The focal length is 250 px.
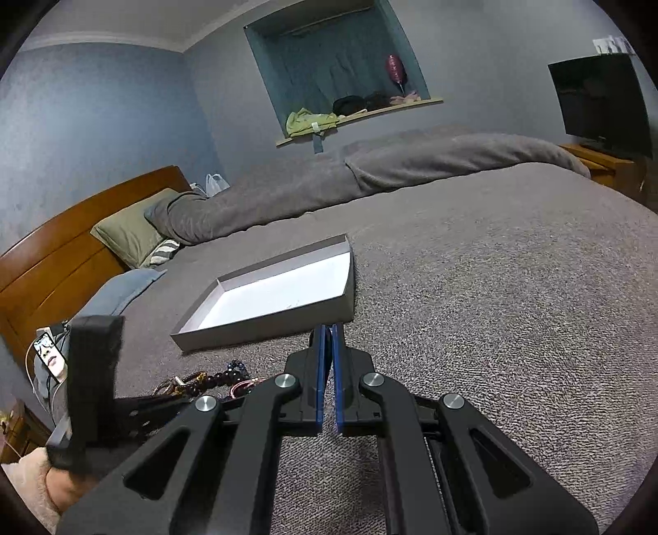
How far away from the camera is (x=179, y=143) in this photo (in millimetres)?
1781

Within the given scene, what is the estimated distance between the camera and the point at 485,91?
1525mm

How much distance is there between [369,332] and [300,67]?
3.059 m

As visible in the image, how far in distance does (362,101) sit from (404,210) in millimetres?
2021

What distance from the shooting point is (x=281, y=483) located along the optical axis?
5.23 inches

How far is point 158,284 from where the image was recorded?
2.549ft

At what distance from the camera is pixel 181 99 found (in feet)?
5.891

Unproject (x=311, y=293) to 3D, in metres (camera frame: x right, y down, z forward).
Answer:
(-0.020, 0.033, 0.369)

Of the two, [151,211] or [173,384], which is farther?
[151,211]

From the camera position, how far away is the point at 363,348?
234mm

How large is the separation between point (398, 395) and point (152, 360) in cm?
45.7

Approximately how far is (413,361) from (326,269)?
0.801 feet

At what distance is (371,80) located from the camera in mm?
2172

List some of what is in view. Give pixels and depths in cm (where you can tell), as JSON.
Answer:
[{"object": "wooden stand", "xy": [605, 165]}, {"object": "dark TV", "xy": [601, 103]}, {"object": "olive pillow", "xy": [132, 235], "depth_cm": 103.5}, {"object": "wide bed", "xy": [514, 268], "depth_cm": 23.8}, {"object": "wooden headboard", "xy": [54, 264]}, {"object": "curtained window niche", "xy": [333, 62]}]

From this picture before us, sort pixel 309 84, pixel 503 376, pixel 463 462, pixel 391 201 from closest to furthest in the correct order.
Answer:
pixel 463 462, pixel 503 376, pixel 391 201, pixel 309 84

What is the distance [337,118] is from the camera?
6.562ft

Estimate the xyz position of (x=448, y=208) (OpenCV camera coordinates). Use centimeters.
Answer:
(25.2, -12.8, 46.7)

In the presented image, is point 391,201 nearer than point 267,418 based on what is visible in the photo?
No
